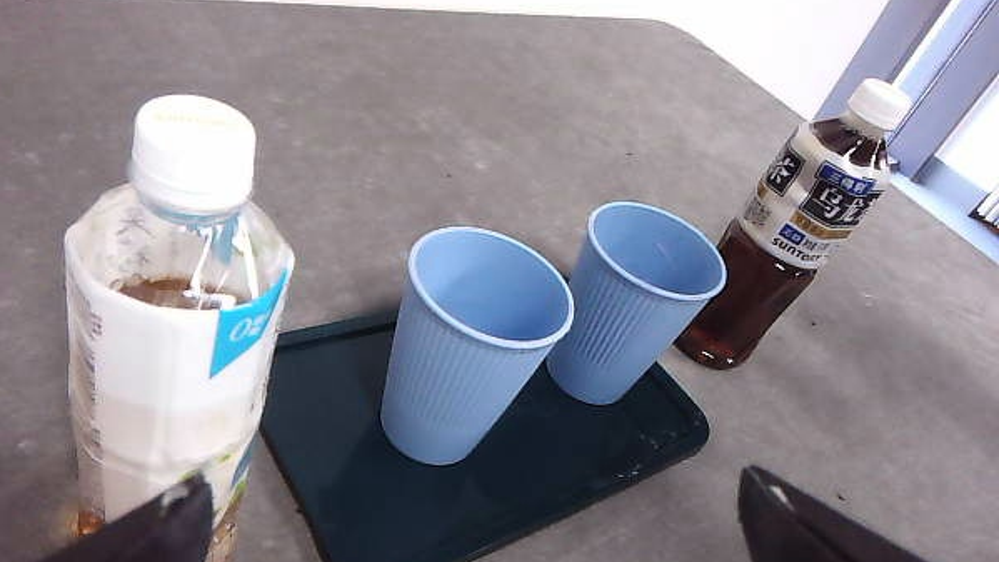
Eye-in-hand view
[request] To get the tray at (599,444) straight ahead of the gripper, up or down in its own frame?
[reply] down
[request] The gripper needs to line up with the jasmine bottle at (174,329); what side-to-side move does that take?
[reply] 8.3 cm left
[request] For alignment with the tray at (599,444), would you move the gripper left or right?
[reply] right
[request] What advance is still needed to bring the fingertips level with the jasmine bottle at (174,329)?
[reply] 8.6 cm
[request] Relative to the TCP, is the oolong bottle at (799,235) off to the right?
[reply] yes
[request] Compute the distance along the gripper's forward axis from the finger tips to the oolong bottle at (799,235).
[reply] 34.0 cm
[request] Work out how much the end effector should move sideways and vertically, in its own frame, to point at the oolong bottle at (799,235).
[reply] 19.3 cm right, 4.7 cm down
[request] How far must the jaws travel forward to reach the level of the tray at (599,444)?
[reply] 29.1 cm
